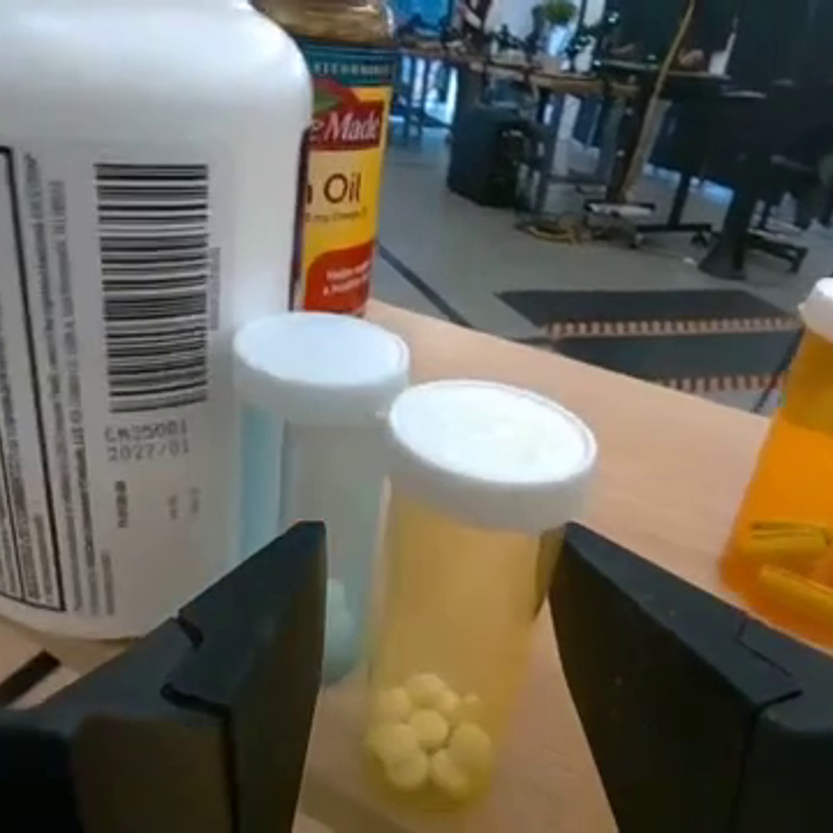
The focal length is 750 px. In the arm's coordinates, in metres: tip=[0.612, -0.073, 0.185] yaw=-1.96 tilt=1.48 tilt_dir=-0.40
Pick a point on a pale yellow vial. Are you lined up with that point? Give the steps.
Pale yellow vial: at (475, 577)
Spot straight below the gripper: (415, 737)
Error right in the picture ~ 0.002 m
Error up in the picture ~ -0.014 m (measured in the arm's xy plane; from this camera angle, the point appears above the landing spot)
Picture right, in the arm's axes = (cos(yaw), sin(yaw)) = (cos(-1.96), sin(-1.96)) = (-0.379, -0.925)
Picture up, in the arm's axes = (-sin(yaw), cos(yaw)) = (0.925, -0.379)
Move = error right * picture right + error up * picture up = 0.002 * (-0.379, -0.925) + (-0.014) * (0.925, -0.379) = (-0.014, 0.003) m
Target = tip + move = (0.612, -0.073) + (-0.014, 0.003) = (0.598, -0.070) m
Distance to move = sqrt((-0.014)**2 + 0.003**2) = 0.014 m
Lined up (within 0.02 m)? 0.014 < 0.02, so yes
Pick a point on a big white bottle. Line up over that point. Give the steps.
Big white bottle: at (91, 276)
Spot straight below the gripper: (415, 737)
Error right in the picture ~ -0.053 m
Error up in the picture ~ 0.010 m
Picture right, in the arm's axes = (cos(yaw), sin(yaw)) = (cos(-1.96), sin(-1.96)) = (-0.379, -0.925)
Picture up, in the arm's axes = (-sin(yaw), cos(yaw)) = (0.925, -0.379)
Move = error right * picture right + error up * picture up = -0.053 * (-0.379, -0.925) + 0.010 * (0.925, -0.379) = (0.029, 0.045) m
Target = tip + move = (0.612, -0.073) + (0.029, 0.045) = (0.641, -0.028) m
Distance to move = sqrt(0.029**2 + 0.045**2) = 0.054 m
Already lined up (within 0.02 m)? 0.054 >= 0.02, so no
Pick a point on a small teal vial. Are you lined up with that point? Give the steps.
Small teal vial: at (311, 463)
Spot straight below the gripper: (415, 737)
Error right in the picture ~ -0.021 m
Error up in the picture ~ 0.006 m
Picture right, in the arm's axes = (cos(yaw), sin(yaw)) = (cos(-1.96), sin(-1.96)) = (-0.379, -0.925)
Picture up, in the arm's axes = (-sin(yaw), cos(yaw)) = (0.925, -0.379)
Move = error right * picture right + error up * picture up = -0.021 * (-0.379, -0.925) + 0.006 * (0.925, -0.379) = (0.014, 0.017) m
Target = tip + move = (0.612, -0.073) + (0.014, 0.017) = (0.626, -0.056) m
Distance to move = sqrt(0.014**2 + 0.017**2) = 0.022 m
Lined up (within 0.02 m)? 0.022 >= 0.02, so no
